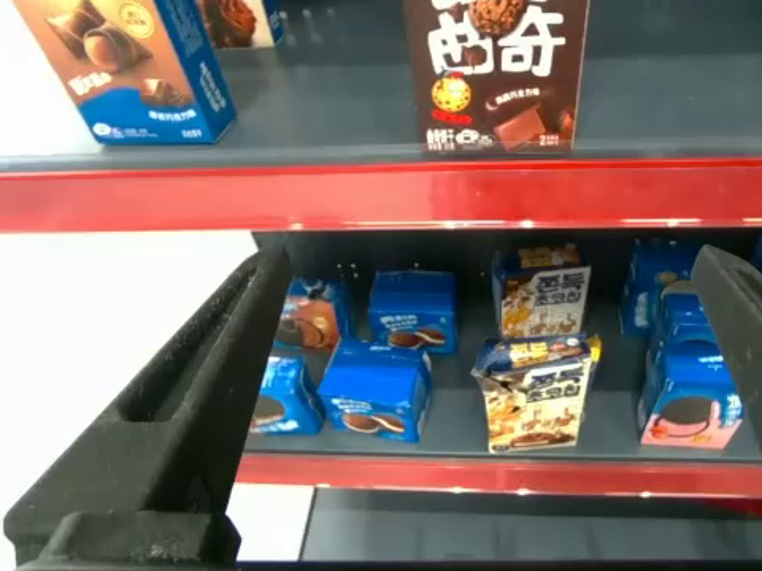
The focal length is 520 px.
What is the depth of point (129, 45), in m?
0.290
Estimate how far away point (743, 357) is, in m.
0.104
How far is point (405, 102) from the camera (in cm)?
34.8
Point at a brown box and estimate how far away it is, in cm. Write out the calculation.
Location: (499, 48)
Edge pixels: (415, 76), (580, 76)
Size in the image = 580 − 415 = 165 px
Real size ≈ 8.7 cm
Distance from the camera = focal length × real size ÷ size in the image = 520 × 8.7 ÷ 165 = 27.4 cm
